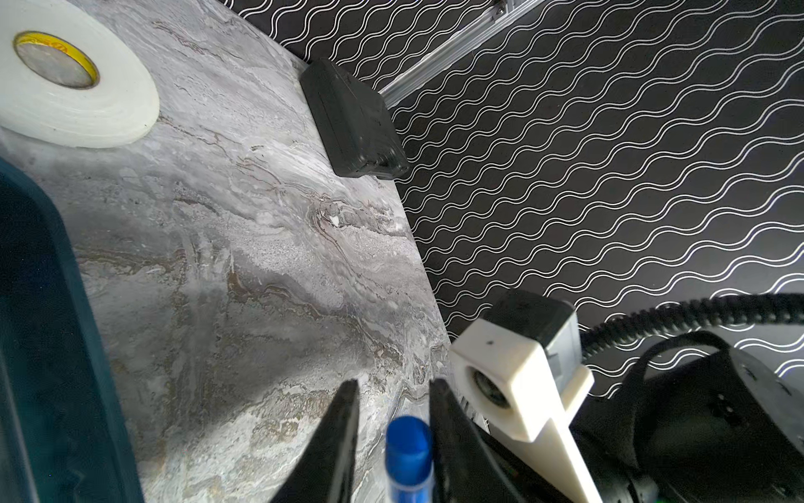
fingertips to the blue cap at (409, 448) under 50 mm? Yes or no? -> yes
